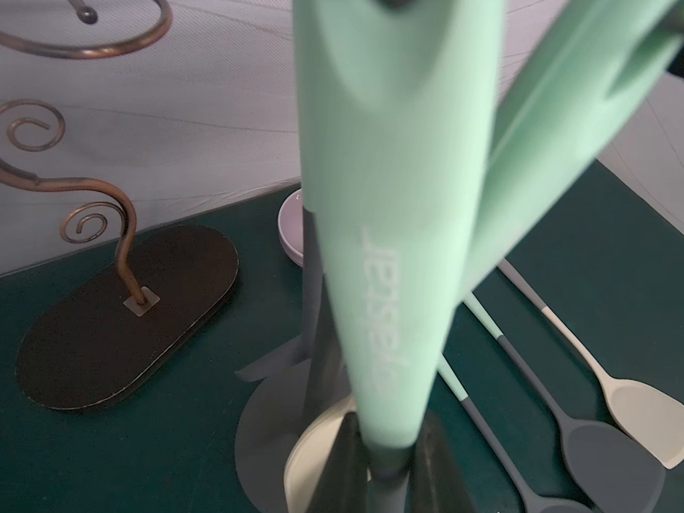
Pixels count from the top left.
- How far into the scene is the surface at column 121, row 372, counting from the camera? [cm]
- about 37.0cm
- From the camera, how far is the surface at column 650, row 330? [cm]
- about 46.3cm
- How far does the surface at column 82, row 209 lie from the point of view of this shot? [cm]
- about 29.3cm
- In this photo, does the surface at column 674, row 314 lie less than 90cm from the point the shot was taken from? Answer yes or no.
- yes
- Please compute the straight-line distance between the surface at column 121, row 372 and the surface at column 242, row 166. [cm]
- about 25.5cm
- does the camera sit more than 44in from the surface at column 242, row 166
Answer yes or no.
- no
